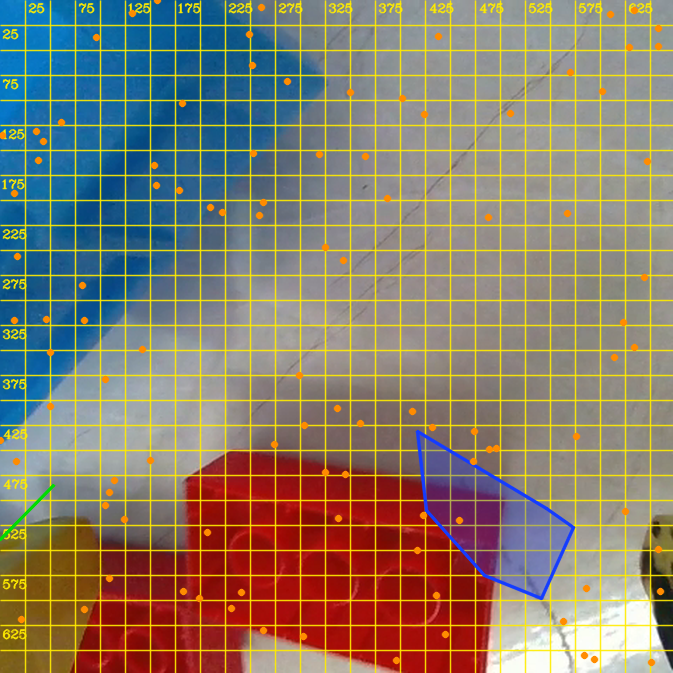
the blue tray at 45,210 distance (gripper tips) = 7.1 centimeters
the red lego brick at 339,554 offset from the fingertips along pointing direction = 1.0 centimeters
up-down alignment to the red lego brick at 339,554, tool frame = down by 1.3 centimeters
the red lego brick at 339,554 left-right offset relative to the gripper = left by 0.6 centimeters
